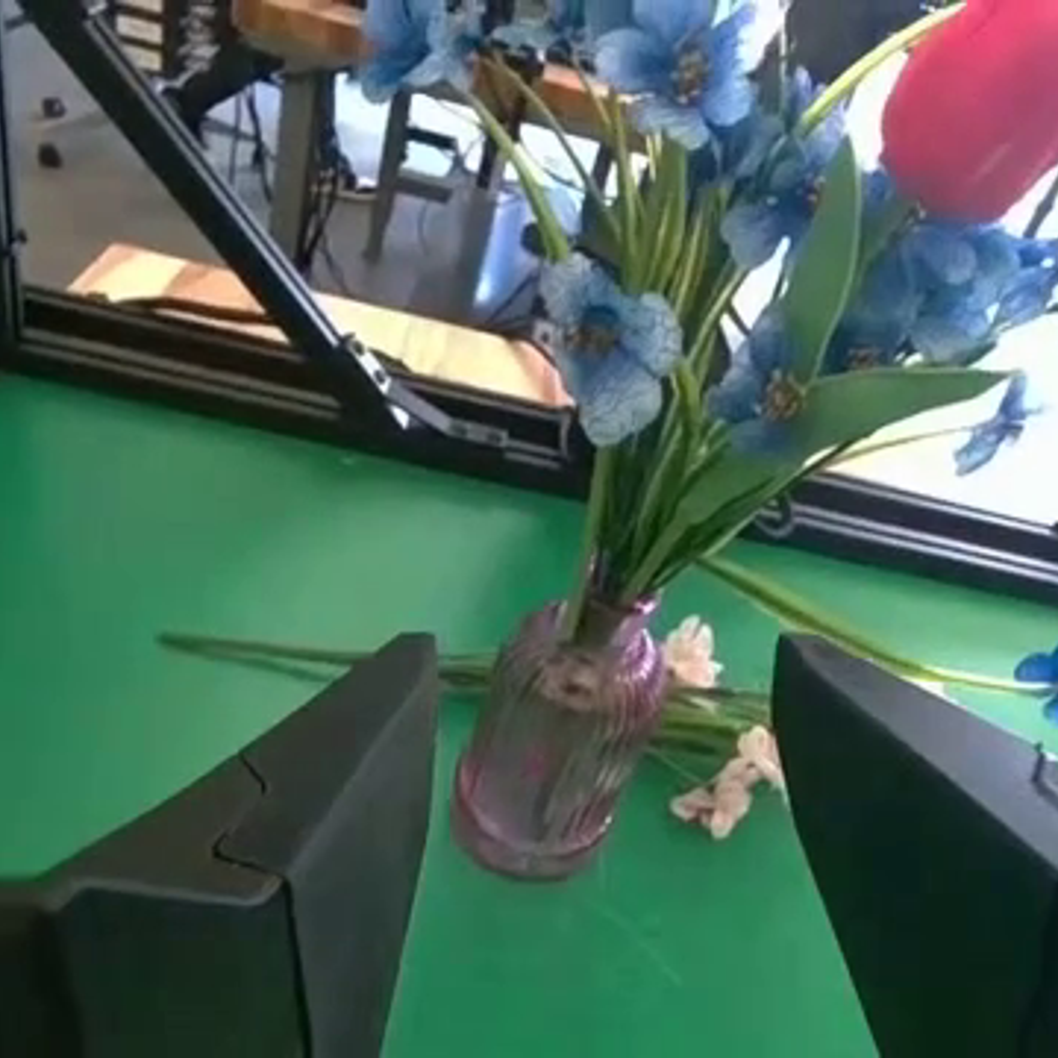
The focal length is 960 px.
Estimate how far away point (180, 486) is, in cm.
49.3
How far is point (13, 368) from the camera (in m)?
0.53
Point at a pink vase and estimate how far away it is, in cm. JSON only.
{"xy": [574, 700], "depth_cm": 31.1}
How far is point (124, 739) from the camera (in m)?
0.37
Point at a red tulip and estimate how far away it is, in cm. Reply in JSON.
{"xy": [1009, 83], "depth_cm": 14.6}
